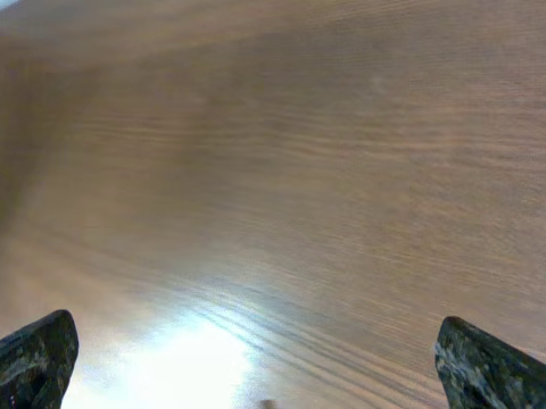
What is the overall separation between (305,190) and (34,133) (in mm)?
522

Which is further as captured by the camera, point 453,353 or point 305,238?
point 305,238

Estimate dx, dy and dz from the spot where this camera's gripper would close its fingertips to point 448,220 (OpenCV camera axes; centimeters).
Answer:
(11.3, -2.4, 14.0)

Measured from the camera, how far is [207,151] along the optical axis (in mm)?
358

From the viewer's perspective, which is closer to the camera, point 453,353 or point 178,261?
point 453,353

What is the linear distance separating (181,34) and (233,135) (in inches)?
5.38

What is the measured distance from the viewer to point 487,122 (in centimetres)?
22.3

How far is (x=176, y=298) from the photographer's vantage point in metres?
0.38

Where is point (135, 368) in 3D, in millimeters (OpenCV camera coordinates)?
(-159, 191, 422)

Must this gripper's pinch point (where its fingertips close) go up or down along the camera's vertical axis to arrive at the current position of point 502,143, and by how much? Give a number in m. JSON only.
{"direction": "up", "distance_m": 0.070}

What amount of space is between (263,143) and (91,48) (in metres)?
0.33

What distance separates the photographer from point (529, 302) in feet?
0.69

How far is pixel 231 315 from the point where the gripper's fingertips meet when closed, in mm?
254

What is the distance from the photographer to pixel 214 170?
0.35 metres

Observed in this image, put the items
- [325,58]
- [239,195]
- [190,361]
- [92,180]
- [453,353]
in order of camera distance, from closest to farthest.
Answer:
1. [453,353]
2. [325,58]
3. [239,195]
4. [190,361]
5. [92,180]

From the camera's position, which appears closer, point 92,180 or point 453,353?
point 453,353

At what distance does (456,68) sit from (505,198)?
3.35 inches

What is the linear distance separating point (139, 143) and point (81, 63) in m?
0.19

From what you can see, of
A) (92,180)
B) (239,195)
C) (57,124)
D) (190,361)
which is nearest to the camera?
(239,195)

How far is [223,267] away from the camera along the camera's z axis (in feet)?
1.13

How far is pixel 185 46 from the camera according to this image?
1.235 ft

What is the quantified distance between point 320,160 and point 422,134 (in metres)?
0.08

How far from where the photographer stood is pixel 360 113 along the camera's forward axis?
269 millimetres

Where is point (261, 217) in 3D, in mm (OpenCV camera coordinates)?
(-11, 11, 319)

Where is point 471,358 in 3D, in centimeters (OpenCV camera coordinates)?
(4.4, 3.4, 8.2)

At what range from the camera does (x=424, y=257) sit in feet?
0.80

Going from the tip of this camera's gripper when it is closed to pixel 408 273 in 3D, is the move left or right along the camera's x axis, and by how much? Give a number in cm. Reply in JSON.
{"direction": "right", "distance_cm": 9.3}
